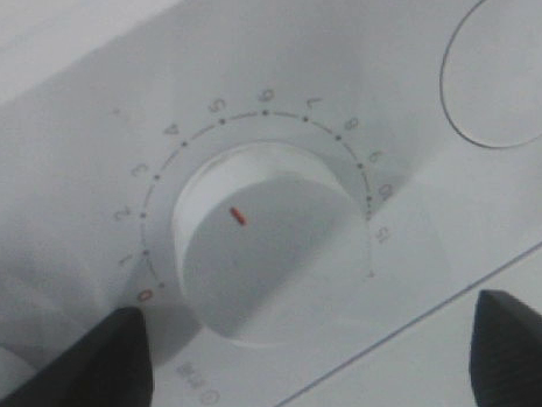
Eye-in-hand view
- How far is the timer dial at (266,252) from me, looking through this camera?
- 106mm.
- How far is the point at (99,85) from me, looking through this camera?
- 105mm.
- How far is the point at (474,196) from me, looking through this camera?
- 132mm.
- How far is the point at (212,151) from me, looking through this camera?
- 114mm.
